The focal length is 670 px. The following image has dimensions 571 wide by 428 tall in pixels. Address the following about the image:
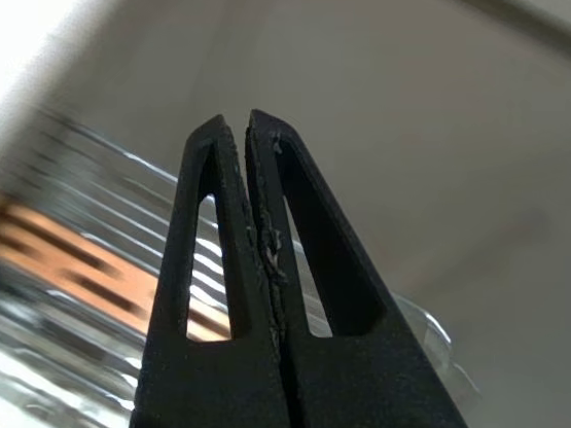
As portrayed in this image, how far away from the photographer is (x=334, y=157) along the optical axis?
62.4 cm

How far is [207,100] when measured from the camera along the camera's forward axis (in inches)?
23.93

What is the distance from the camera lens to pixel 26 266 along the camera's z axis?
495 mm

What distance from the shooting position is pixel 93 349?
512 millimetres

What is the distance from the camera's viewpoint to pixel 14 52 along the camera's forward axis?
23.9 cm

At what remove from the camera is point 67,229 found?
51.6 centimetres

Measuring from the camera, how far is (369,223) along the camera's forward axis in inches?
26.81

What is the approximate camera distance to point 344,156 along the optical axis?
2.020 ft
